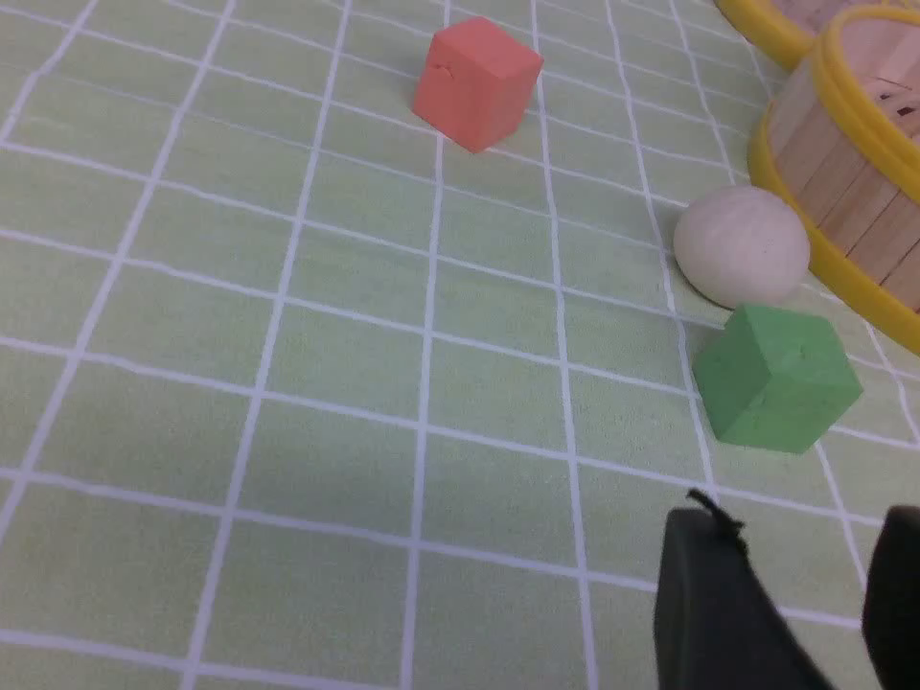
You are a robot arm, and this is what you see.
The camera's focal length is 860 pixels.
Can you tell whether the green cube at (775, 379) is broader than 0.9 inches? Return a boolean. true
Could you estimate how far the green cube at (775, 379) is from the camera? approximately 10.8 inches
